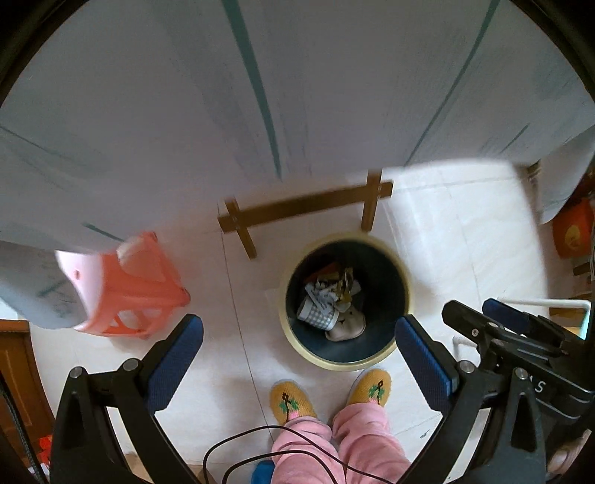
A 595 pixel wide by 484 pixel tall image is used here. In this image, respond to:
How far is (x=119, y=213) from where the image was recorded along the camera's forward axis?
110 mm

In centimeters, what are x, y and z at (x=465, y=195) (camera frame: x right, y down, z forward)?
(62.1, -20.9, 65.5)

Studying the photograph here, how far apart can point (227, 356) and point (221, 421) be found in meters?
0.229

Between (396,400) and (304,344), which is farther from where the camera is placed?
(396,400)

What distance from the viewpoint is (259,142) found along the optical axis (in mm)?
92

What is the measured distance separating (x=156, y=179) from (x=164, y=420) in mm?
834

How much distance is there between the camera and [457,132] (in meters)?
0.098

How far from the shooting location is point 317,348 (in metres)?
0.412

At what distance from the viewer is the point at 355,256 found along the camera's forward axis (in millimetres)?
456

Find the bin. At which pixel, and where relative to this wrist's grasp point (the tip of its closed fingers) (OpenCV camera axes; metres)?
[343, 302], offset (0.107, 0.078, 0.376)

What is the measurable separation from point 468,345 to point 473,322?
2.134 feet

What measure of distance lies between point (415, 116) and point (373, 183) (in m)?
0.423

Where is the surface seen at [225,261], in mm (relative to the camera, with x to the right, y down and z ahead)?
(-201, 27, 622)

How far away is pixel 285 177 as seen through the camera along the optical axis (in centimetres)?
13.0

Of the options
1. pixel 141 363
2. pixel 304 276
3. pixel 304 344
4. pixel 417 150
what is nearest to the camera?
pixel 141 363

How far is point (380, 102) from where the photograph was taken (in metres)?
0.076

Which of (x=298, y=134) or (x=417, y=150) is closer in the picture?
(x=298, y=134)

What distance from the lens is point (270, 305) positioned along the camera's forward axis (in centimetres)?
60.0
